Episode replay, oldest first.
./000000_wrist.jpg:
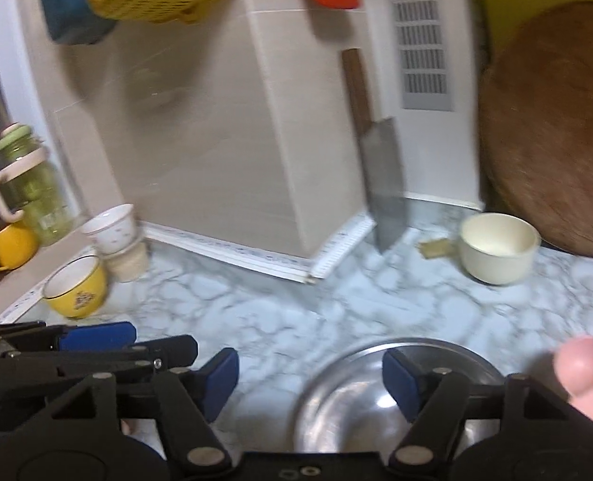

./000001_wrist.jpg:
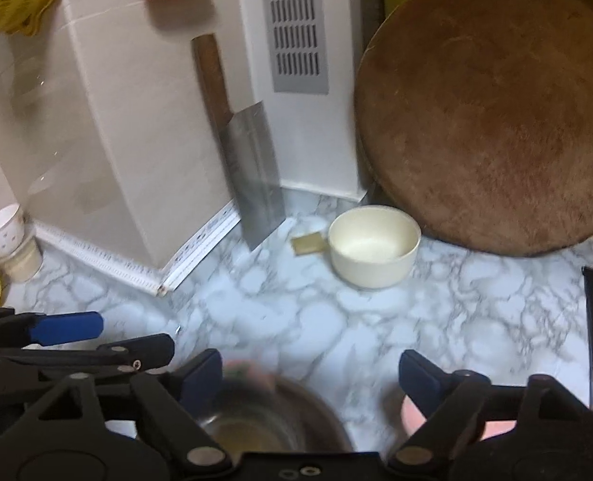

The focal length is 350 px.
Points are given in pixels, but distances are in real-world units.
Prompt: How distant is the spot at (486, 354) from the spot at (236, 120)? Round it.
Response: 39 cm

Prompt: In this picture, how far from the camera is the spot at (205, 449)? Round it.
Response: 6 cm

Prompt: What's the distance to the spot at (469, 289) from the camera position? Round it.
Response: 39 cm

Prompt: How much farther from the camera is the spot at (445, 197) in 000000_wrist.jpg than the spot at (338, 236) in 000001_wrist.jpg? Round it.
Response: 7 cm

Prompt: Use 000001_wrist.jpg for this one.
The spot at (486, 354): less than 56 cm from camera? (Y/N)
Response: Y

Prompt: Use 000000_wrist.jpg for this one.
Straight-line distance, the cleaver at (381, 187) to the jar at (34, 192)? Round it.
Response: 62 cm

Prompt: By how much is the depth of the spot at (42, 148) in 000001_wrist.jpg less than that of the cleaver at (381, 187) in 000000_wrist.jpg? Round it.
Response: 14 cm

